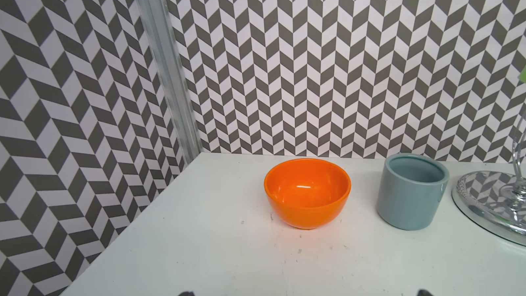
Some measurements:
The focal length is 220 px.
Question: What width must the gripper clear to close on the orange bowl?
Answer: 12 cm, roughly.

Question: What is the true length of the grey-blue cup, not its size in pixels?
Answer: Roughly 10 cm.

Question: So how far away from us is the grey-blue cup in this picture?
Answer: Looks like 27 cm.

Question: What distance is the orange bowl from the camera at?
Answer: It's about 38 cm away.

